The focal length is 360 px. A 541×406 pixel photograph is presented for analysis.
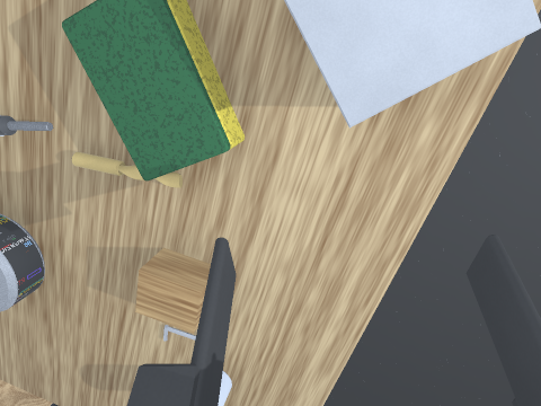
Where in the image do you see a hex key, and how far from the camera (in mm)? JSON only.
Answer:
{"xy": [176, 332], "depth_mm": 319}

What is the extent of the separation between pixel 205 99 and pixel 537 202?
0.90 m

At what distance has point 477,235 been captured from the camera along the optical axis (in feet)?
2.86

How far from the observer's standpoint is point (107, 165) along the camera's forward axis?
26.2 centimetres

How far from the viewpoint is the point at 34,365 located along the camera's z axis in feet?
1.31

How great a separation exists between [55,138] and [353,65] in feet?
0.78

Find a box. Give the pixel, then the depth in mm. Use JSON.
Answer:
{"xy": [402, 44], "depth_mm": 131}

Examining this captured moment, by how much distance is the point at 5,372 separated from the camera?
0.42 meters

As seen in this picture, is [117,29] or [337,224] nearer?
[117,29]

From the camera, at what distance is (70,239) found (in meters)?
0.32

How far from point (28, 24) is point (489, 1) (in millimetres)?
274

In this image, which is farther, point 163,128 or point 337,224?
point 337,224

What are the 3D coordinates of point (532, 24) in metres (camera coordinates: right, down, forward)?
(0.091, -0.062, 0.118)

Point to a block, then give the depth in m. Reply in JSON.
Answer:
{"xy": [173, 289], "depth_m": 0.260}

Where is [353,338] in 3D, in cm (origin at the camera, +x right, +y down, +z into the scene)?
(6.5, 10.7, 27.5)

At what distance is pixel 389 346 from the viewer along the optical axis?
1072mm

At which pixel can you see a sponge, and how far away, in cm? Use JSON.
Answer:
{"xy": [154, 81], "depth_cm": 20.5}

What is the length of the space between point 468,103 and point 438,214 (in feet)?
2.50

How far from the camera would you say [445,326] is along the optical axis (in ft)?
3.26

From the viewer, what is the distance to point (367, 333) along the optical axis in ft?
3.53
